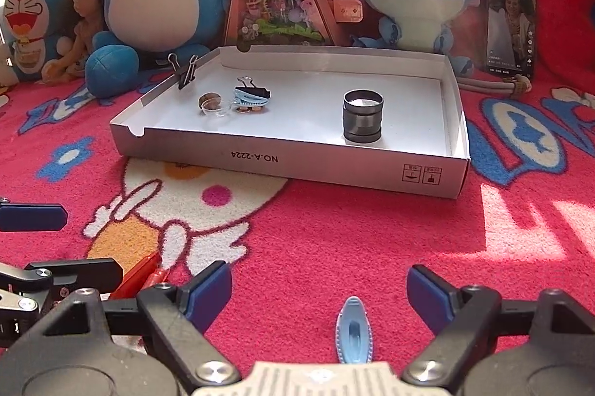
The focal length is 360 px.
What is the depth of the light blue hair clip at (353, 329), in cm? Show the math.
Real span ≈ 1.7 cm
Edge pixels: (335, 331), (371, 328)
Apparent span = √((371 - 335)² + (331 - 328)²) = 36 px
Distance = focal length × real span / apparent span = 360 × 1.7 / 36 = 17.0 cm
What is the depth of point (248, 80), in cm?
43.0
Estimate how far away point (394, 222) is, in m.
0.233
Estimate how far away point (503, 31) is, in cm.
43.2
